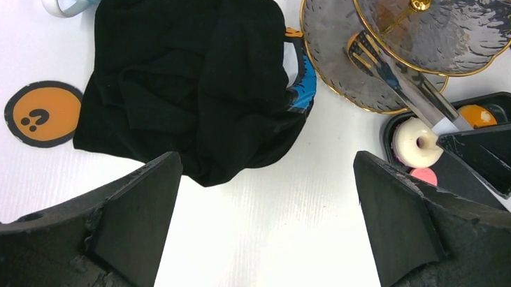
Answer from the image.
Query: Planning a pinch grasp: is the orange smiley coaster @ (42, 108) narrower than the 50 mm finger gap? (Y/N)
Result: N
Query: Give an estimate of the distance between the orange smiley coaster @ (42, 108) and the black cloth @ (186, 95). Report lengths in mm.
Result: 184 mm
